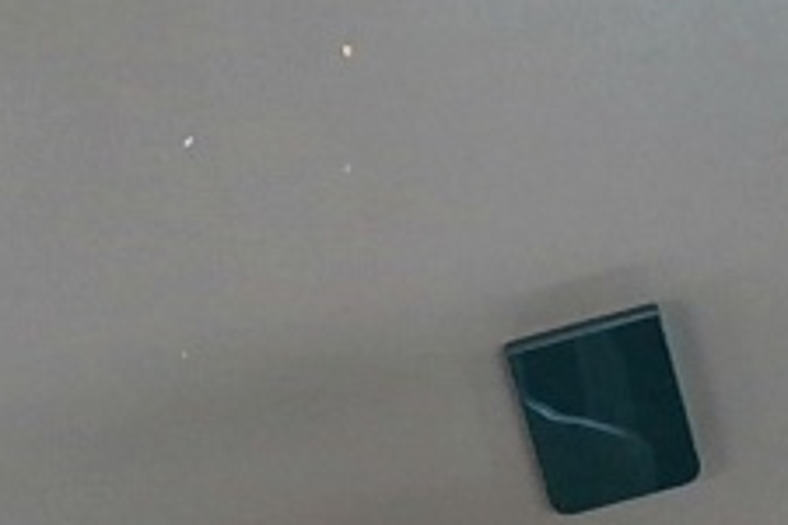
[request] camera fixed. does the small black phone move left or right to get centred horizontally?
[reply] left
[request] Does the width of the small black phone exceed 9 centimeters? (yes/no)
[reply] no
